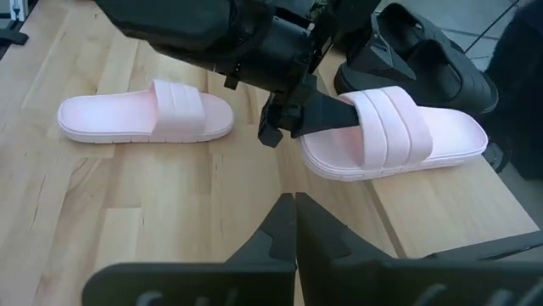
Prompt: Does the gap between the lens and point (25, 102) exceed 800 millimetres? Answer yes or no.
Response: no

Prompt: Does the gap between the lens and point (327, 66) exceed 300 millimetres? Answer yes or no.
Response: yes

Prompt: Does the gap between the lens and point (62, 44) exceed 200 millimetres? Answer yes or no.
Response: yes

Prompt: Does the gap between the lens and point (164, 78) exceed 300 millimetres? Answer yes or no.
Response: yes

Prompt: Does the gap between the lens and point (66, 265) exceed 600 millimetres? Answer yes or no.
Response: no

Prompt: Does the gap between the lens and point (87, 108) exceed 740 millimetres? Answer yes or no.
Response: no

